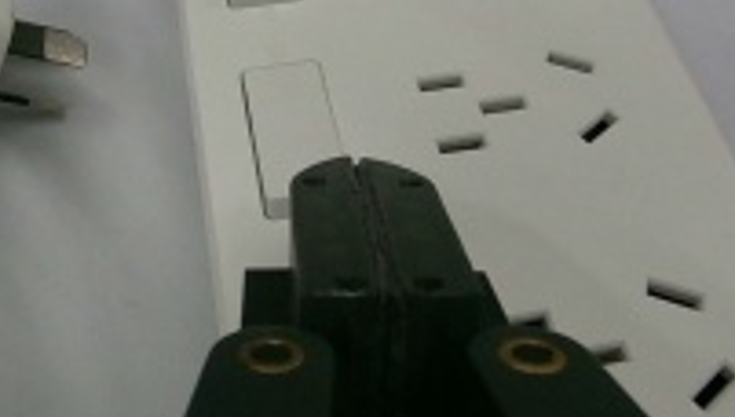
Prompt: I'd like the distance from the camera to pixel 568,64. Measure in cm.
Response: 14.1 cm

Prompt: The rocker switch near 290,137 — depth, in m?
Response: 0.128 m

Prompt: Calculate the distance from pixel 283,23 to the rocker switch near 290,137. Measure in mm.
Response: 25 mm

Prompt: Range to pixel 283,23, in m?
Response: 0.141 m

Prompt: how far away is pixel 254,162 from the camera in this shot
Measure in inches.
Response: 5.0 in

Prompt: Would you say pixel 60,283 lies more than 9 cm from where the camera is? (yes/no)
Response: yes

